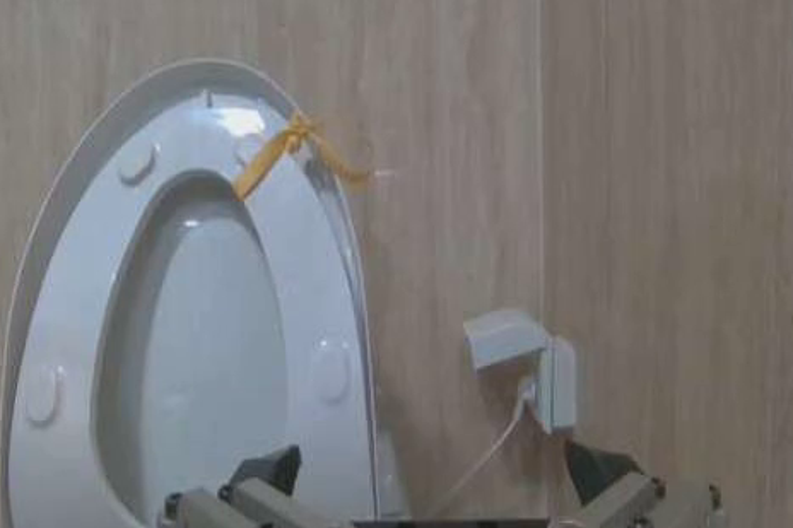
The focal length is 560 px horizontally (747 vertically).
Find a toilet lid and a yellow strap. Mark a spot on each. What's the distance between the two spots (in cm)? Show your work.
Toilet lid: pixel (187, 335), depth ≈ 62.5 cm
Yellow strap: pixel (299, 130), depth ≈ 60.3 cm
Gap in the image plane ≈ 21.4 cm
Depth gap = 62.5 - 60.3 = 2.2 cm
Distance = √(gap in the image plane² + depth gap²) = √(21.4² + 2.2²) = 21.5 cm
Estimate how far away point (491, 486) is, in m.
0.954
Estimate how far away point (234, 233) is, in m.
0.625
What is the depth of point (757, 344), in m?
0.423
